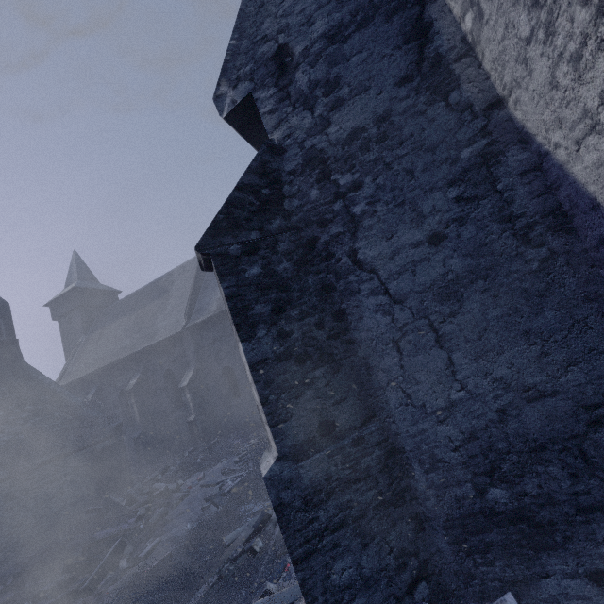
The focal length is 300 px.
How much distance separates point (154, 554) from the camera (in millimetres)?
7285

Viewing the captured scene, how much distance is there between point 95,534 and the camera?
29.8ft

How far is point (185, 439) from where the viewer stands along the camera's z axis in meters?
18.3

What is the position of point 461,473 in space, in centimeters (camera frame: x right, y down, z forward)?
(164, 175, 309)

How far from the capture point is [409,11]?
11.3ft

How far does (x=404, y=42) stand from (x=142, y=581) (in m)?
9.75

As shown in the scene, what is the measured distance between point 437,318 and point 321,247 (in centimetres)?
156

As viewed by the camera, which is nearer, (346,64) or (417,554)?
(417,554)

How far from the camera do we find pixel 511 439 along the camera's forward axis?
2.94 meters

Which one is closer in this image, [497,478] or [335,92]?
[497,478]

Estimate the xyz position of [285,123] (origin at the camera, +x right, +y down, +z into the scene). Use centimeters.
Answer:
(-22, -235, 397)

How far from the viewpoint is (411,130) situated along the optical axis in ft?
11.1

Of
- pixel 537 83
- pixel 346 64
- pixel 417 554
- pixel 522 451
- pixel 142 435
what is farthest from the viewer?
pixel 142 435

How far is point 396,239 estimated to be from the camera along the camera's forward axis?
11.2 feet

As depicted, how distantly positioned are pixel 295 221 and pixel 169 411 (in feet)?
61.8

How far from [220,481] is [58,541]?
4663mm

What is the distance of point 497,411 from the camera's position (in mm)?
2990

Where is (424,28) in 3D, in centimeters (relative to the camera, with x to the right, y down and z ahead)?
(137, -305, 337)

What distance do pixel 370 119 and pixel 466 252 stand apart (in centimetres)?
192

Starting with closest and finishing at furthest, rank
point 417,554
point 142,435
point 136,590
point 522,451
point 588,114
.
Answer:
point 588,114, point 522,451, point 417,554, point 136,590, point 142,435

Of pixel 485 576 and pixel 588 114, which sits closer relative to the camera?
pixel 588 114

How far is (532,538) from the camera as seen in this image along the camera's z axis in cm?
285

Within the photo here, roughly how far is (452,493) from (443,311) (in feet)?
6.14
